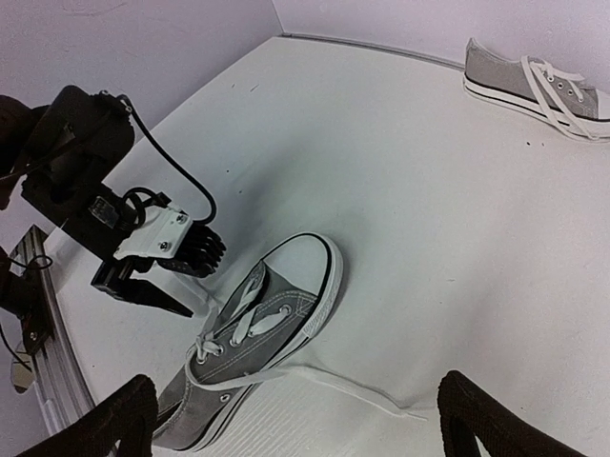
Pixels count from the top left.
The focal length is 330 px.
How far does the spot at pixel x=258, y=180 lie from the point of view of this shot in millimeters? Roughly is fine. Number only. 429
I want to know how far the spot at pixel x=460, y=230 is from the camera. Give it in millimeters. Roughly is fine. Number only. 303
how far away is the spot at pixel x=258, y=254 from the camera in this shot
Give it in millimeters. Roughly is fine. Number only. 362
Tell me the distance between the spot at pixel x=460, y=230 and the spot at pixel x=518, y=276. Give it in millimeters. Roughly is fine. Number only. 76
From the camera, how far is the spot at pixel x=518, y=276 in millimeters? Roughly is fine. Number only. 258
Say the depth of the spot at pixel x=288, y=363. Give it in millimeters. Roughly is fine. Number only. 286
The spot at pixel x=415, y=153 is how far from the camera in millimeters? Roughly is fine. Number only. 374
